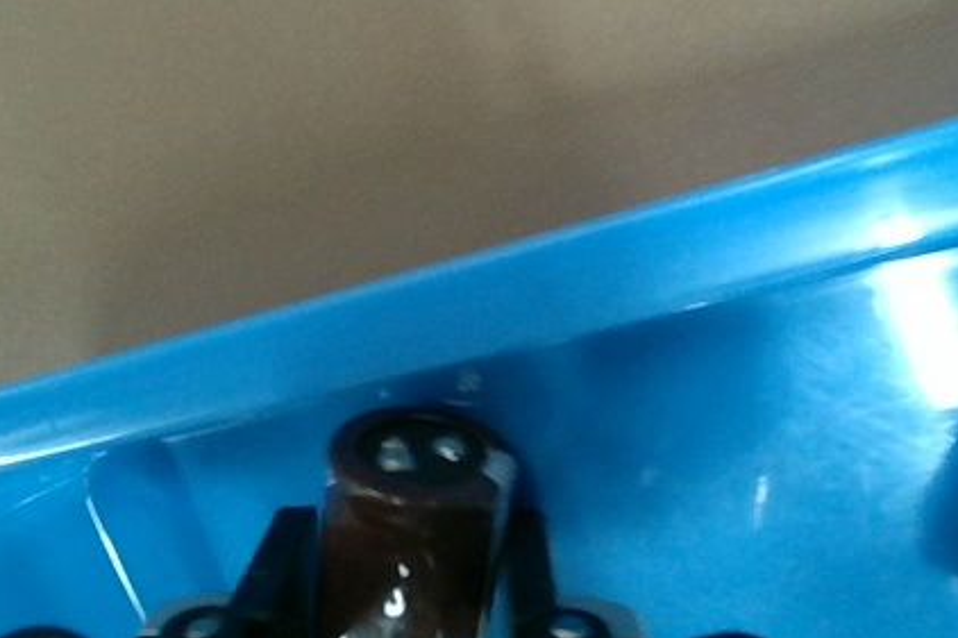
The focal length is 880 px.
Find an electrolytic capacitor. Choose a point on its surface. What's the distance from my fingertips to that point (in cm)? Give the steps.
Where the fingertips would meet: pixel (406, 590), depth ≈ 16.4 cm
Electrolytic capacitor: pixel (421, 480), depth ≈ 13.4 cm
Forward = object depth - fingertip depth = 13.4 - 16.4 = -3.0 cm
Right of the fingertips ≈ 0.4 cm
Down from the fingertips ≈ -2.8 cm
Distance = √(forward² + right² + down²) = √((-3.0)² + 0.4² + (-2.8)²) = 4.1 cm
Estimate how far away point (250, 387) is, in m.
0.124
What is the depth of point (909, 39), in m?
0.125
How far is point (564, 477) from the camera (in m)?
0.152
